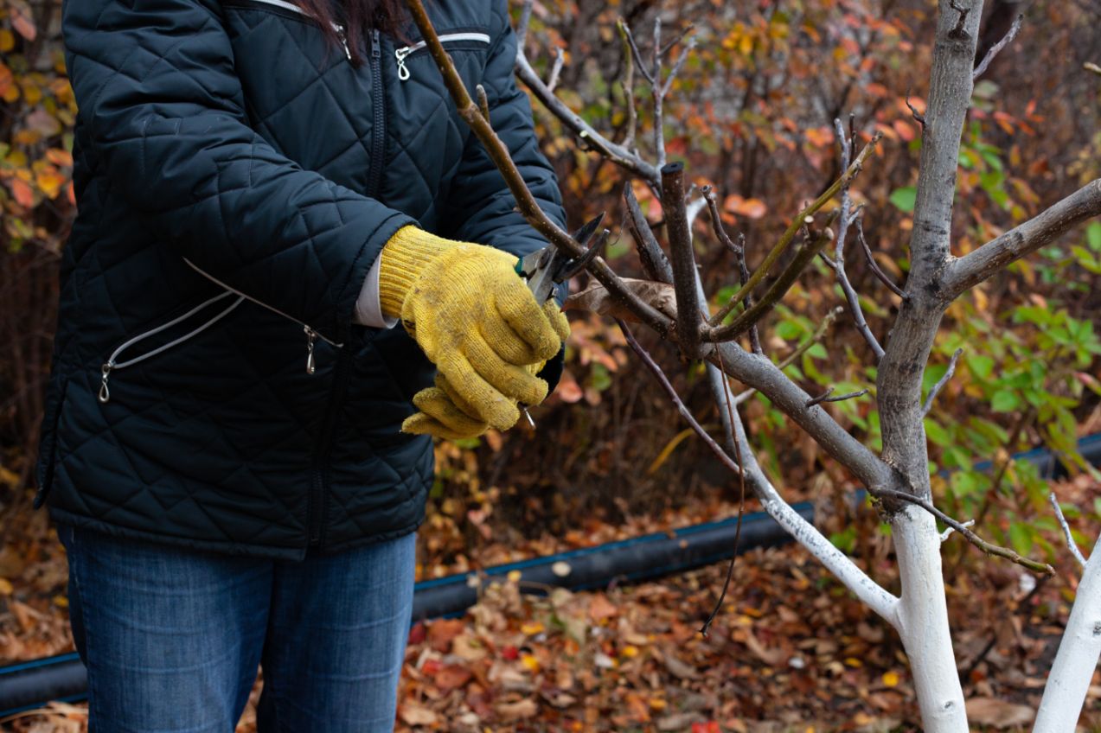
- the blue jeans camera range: 1.48 meters.
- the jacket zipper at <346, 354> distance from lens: 1.42 meters.
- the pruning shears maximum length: 0.17 meters.
